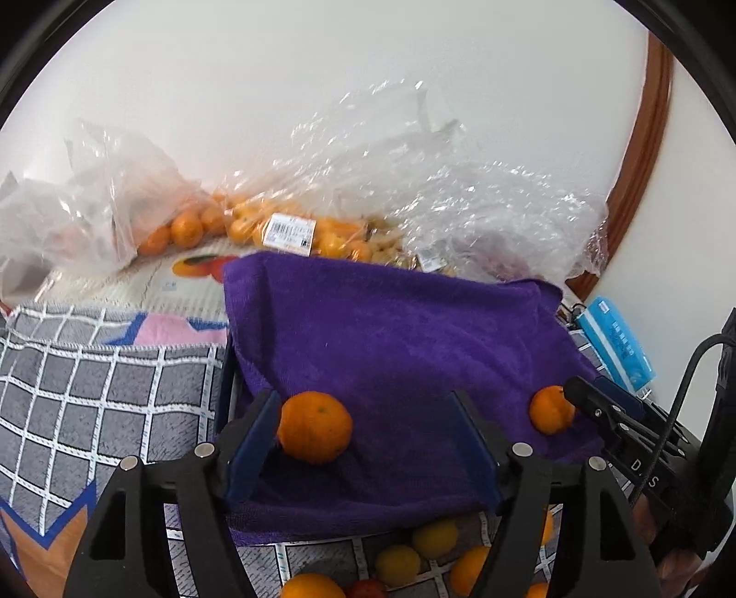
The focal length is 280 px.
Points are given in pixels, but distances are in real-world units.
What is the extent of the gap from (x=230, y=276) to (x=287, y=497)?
0.523 feet

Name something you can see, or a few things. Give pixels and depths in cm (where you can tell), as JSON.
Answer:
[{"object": "grey checked cloth", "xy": [92, 391]}, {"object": "purple towel", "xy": [405, 331], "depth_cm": 25.0}]

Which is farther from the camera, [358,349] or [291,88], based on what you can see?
[291,88]

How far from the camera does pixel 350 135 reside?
10.11 inches

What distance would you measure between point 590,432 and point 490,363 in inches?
5.11

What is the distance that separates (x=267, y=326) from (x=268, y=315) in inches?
0.42

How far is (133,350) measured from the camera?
16.0 centimetres

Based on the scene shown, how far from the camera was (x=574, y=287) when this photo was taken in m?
0.548

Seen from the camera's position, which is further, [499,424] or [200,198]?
[200,198]

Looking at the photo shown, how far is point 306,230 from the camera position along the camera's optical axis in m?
0.279

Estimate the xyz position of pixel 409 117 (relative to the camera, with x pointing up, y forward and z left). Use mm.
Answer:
(210, 238, -49)

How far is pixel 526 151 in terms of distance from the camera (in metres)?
0.340

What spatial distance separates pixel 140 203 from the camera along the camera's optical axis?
0.585 feet

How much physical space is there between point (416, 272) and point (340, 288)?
3.02 inches

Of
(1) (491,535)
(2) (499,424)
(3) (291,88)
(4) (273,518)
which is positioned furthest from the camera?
(3) (291,88)

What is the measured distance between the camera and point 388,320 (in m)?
0.253

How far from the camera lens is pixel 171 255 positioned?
0.247 m

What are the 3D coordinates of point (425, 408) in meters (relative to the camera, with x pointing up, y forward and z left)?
(-0.065, 0.196, -0.046)
